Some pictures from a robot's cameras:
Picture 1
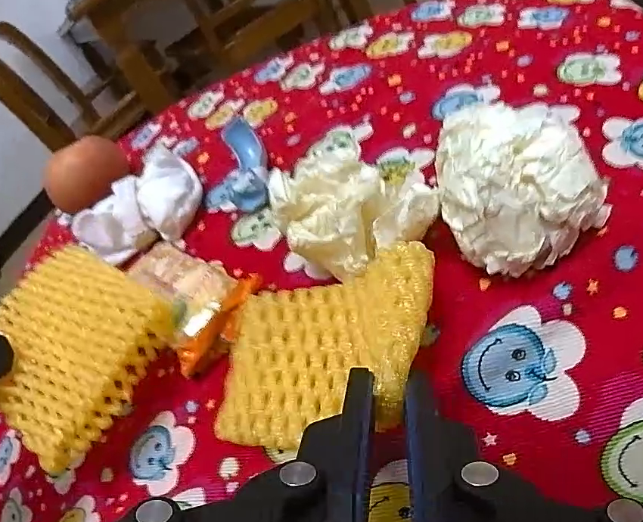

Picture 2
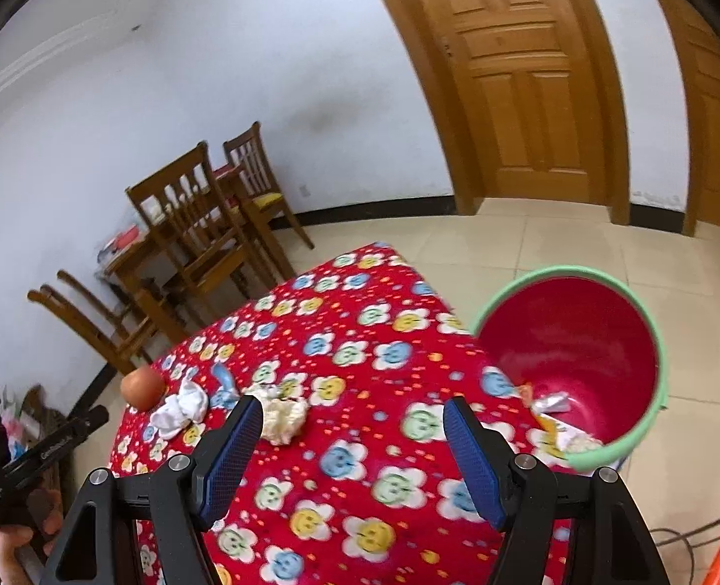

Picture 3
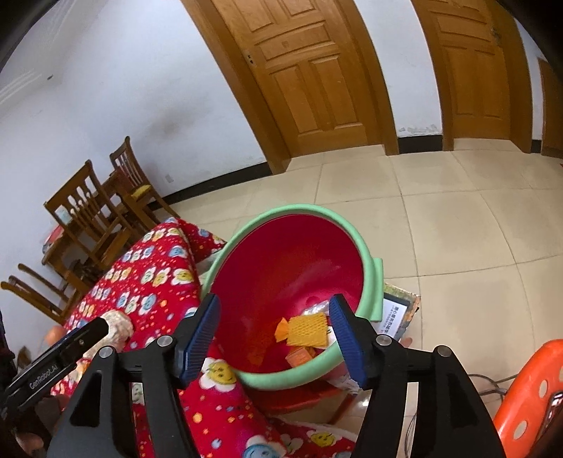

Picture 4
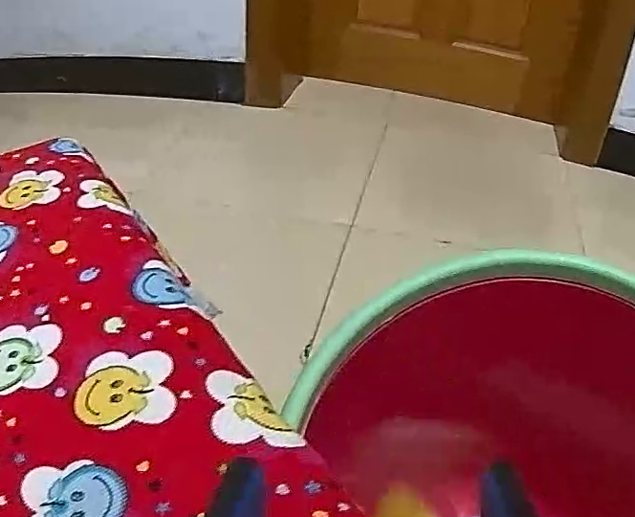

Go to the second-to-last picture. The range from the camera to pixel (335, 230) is 0.283 meters.
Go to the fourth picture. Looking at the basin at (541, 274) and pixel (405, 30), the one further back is pixel (405, 30).
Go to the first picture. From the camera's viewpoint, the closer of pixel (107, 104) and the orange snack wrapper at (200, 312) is the orange snack wrapper at (200, 312).
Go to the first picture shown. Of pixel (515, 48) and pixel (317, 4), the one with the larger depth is pixel (317, 4).
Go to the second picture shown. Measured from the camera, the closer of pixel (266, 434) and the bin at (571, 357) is pixel (266, 434).
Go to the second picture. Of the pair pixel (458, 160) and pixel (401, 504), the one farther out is pixel (458, 160).
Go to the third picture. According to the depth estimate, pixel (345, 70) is 1.093 meters from the camera.
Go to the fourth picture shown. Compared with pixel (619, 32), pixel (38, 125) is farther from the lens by 0.350 meters.
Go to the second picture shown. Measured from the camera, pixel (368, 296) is 0.394 meters away.
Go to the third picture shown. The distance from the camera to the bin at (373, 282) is 0.201 meters.
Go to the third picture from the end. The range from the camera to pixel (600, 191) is 1.229 meters.
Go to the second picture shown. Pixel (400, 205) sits 1.860 meters from the camera.
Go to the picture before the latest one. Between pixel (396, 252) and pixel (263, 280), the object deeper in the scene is pixel (396, 252).
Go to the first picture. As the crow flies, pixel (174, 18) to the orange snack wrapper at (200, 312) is 2.136 meters.
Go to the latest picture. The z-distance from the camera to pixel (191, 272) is 1.097 meters.
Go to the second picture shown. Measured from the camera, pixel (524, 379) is 0.441 meters away.
